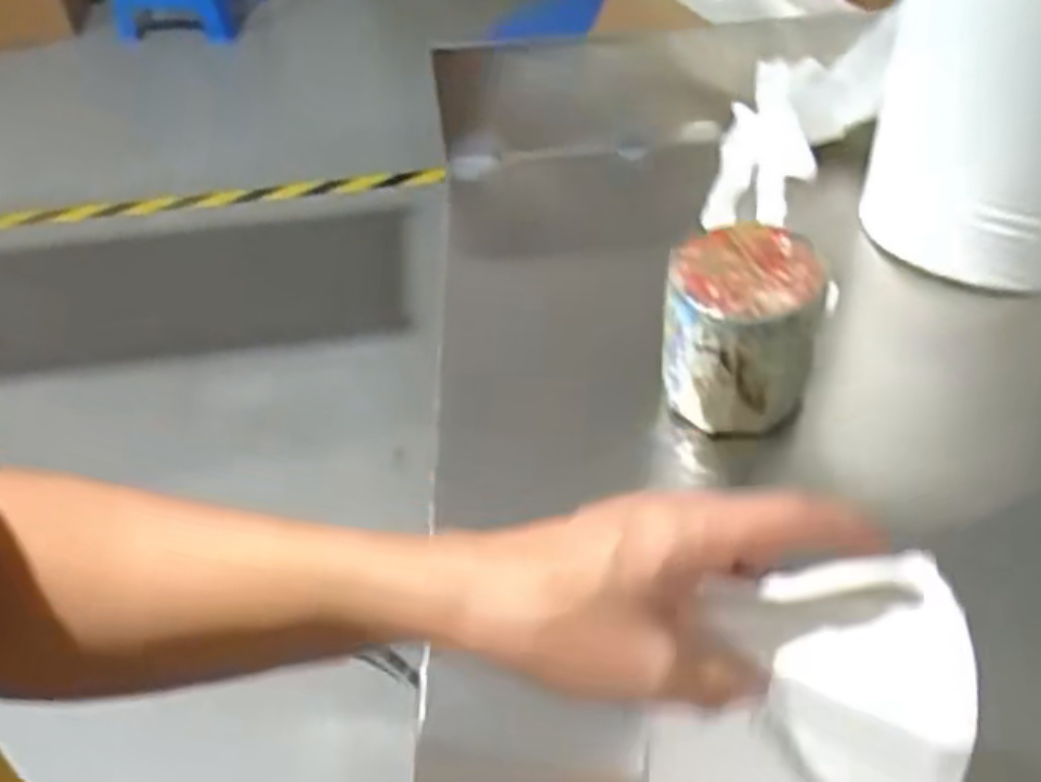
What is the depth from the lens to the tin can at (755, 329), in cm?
57.5
